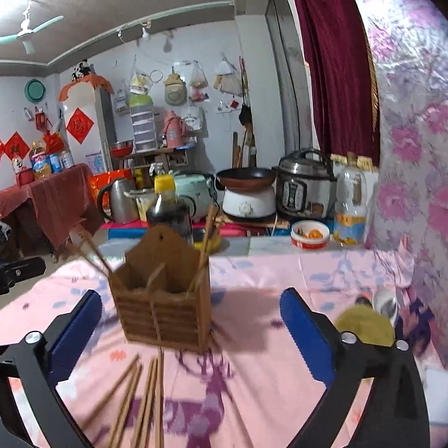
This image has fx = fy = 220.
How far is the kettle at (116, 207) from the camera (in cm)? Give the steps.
Physical size ≈ 21.8 cm
Edges: (113, 180), (119, 223)
Size in the image = √((119 − 113)² + (223 − 180)²) = 43 px
Distance = focal length × physical size ÷ size in the image = 220 × 21.8 ÷ 43 = 111.5 cm
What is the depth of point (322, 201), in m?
0.750
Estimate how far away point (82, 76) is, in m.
1.833
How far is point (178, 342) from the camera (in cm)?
31.5
